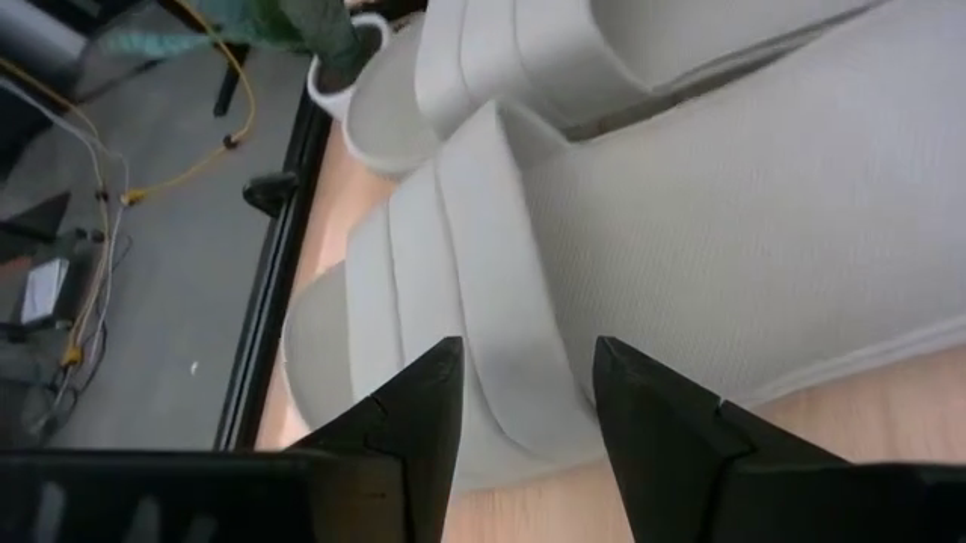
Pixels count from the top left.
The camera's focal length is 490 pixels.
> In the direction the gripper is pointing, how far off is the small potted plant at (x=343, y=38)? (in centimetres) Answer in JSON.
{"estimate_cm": 35.8}
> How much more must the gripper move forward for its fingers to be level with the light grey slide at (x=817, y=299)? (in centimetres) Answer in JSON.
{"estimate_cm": 2.2}
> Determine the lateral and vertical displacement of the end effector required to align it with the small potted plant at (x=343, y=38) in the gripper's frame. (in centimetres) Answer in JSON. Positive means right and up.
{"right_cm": -13.3, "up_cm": 10.5}
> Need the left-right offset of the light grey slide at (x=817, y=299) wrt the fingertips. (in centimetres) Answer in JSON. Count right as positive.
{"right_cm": 7.7}
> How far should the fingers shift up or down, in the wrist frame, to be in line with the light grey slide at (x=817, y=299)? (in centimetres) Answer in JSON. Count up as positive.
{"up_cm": 0.6}
